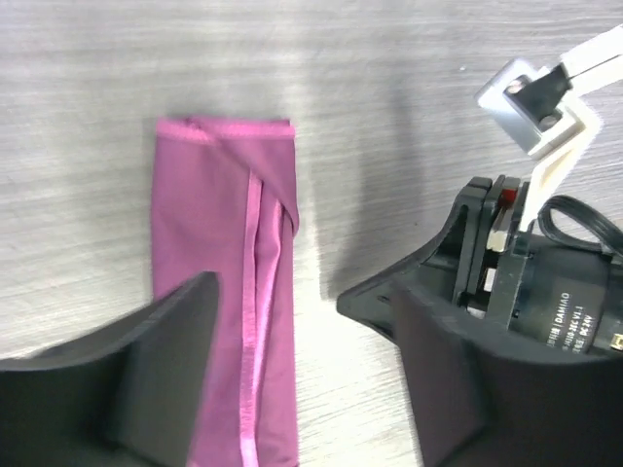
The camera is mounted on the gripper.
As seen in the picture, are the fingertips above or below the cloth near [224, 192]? Below
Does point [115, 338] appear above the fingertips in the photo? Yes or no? No
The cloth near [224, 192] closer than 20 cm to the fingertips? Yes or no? Yes
